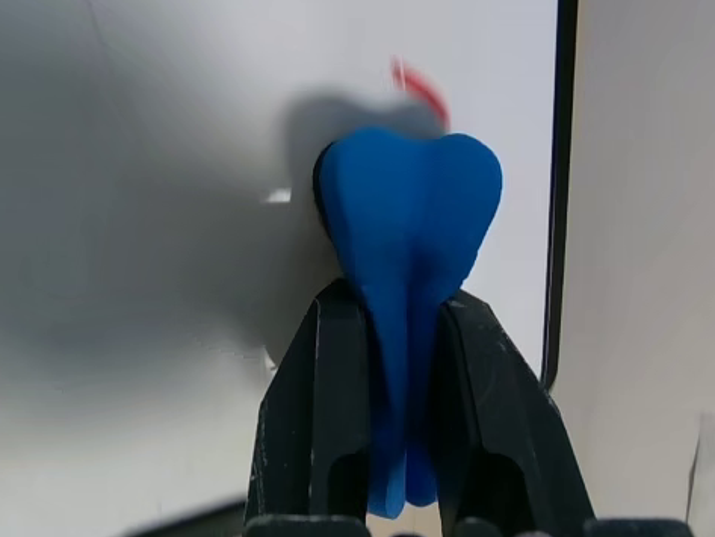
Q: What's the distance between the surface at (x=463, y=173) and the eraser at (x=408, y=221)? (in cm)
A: 1.4 cm.
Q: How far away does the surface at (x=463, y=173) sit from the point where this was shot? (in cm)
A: 11.0 cm.
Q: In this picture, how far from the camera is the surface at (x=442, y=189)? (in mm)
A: 109 mm.
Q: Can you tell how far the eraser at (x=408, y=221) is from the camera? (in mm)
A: 108 mm.
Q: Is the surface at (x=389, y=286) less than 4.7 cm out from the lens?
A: No.
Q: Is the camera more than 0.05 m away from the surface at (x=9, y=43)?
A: Yes.
